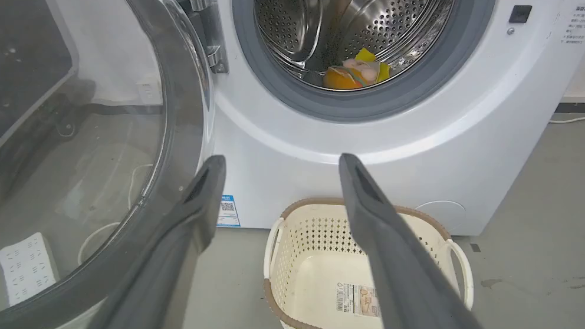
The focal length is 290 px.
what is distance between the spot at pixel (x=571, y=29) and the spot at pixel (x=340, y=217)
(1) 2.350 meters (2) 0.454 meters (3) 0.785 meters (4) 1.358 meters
2

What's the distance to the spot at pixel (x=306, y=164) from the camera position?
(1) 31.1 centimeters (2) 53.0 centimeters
2

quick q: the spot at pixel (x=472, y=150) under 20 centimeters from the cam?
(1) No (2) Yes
1

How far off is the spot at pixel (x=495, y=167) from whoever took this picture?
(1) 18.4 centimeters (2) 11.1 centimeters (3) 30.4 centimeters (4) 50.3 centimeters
4

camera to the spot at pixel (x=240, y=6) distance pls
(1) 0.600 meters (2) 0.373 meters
2

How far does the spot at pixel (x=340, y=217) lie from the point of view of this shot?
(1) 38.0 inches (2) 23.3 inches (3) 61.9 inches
2

